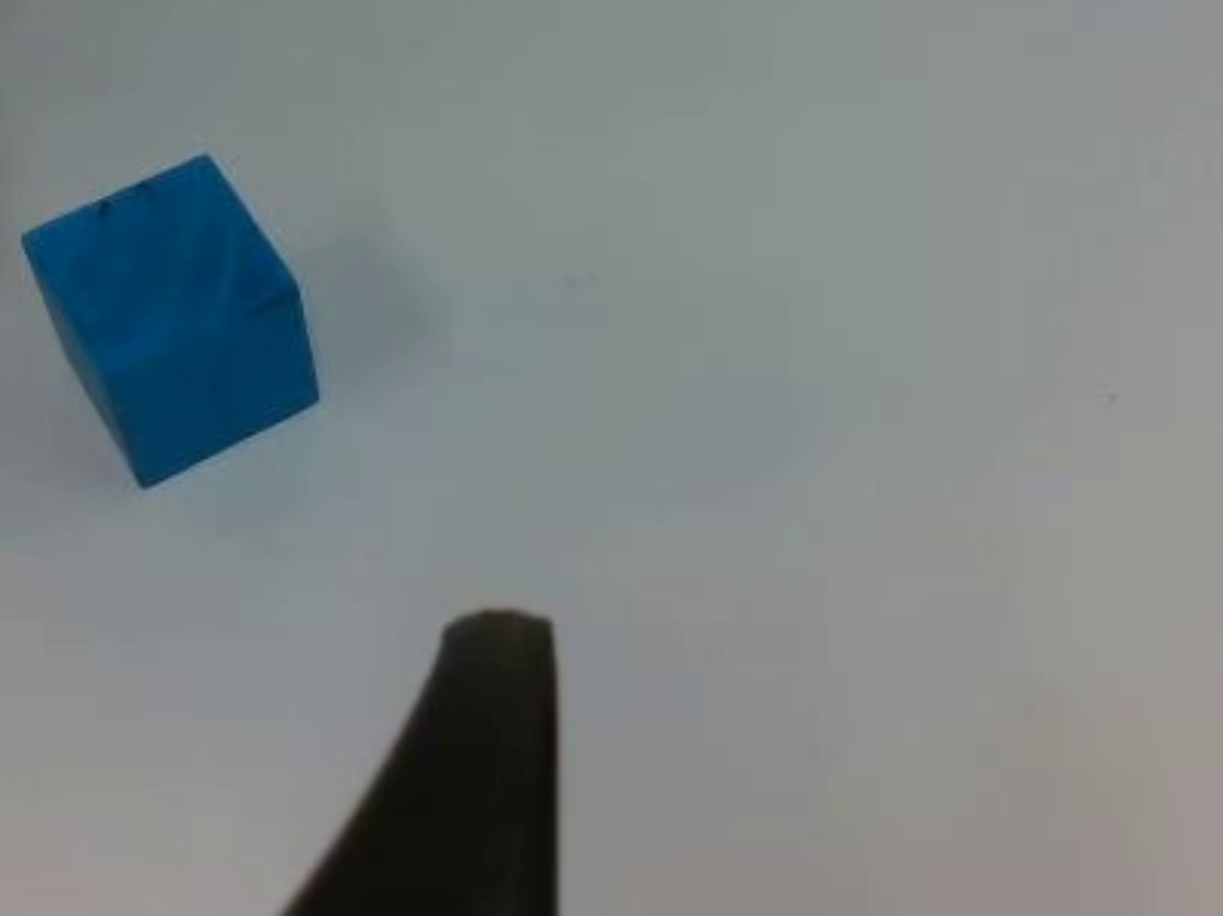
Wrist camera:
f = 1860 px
The distance between the lens and the blue cube at pixel (176, 304) is 425 millimeters.
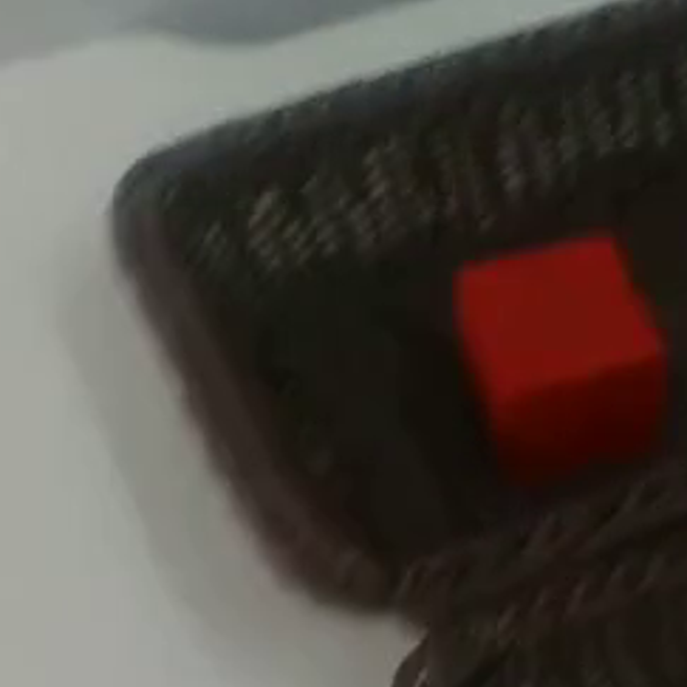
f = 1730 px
The distance between the lens and the red cube at pixel (564, 346) is 499 millimeters.
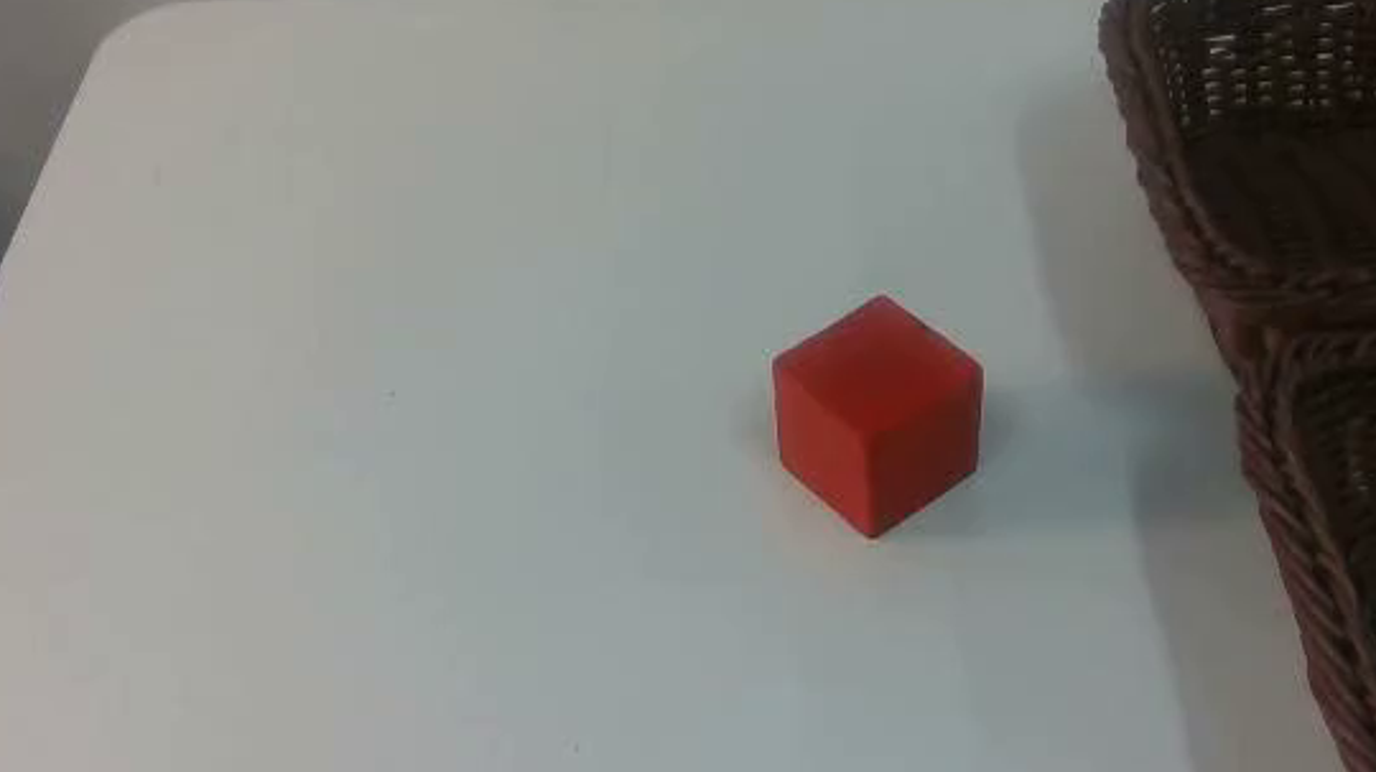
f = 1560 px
The distance between the lens and the red cube at pixel (880, 396) is 489 millimeters.
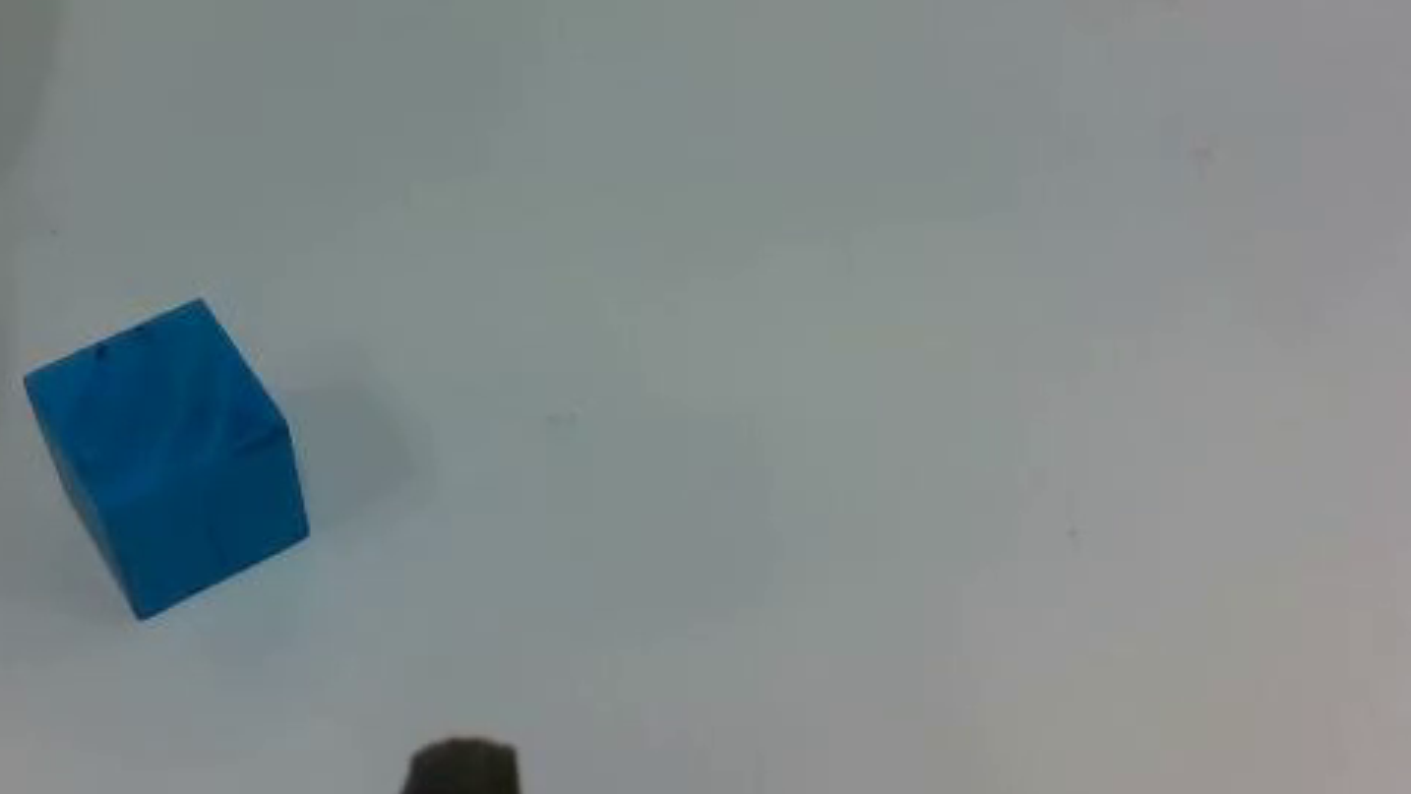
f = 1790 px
The distance between the lens and the blue cube at pixel (166, 441) is 426 millimeters.
